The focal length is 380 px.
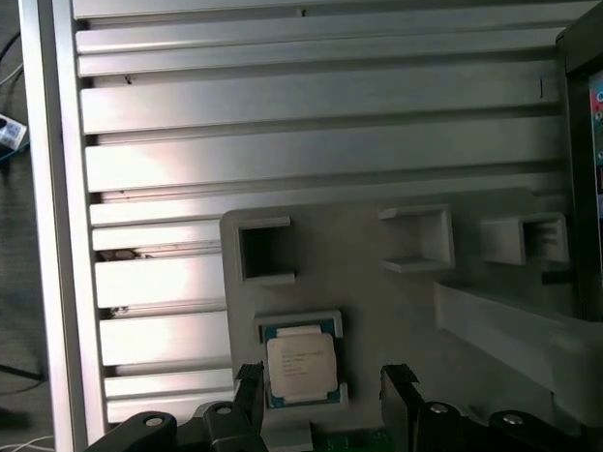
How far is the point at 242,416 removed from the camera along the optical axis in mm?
100

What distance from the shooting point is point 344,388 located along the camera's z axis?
24.5 cm

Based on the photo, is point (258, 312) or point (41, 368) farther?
point (41, 368)

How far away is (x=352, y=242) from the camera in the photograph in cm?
25.8

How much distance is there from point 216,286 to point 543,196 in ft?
0.779

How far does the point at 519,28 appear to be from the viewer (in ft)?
0.883

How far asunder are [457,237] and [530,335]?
0.373ft

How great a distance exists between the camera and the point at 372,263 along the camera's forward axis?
10.15 inches

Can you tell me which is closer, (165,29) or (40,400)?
(165,29)

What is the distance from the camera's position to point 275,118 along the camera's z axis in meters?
0.263

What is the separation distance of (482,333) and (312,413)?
0.126 meters

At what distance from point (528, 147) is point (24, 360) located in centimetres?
130.1

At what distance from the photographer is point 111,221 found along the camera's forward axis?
26.0 cm

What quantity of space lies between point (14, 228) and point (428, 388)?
119.8 centimetres

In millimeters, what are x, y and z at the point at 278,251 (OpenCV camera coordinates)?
(-16, 17, 256)

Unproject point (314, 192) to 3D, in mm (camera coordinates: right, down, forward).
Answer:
(9, -23, 263)

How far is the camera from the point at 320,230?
25.7cm

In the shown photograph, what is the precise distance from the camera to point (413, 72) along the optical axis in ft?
0.872

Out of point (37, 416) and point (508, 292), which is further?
point (37, 416)

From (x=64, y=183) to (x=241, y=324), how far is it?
155 mm

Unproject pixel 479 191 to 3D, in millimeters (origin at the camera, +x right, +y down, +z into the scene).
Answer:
(122, -24, 262)
